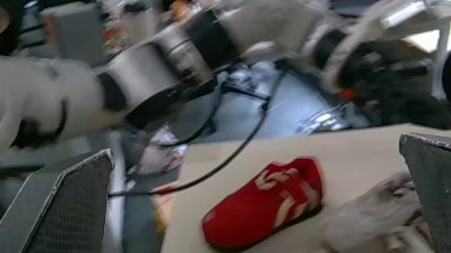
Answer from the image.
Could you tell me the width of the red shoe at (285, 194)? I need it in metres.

0.068 metres.

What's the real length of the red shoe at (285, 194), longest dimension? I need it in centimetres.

15.9 centimetres.

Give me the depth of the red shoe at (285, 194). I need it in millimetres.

496 millimetres.

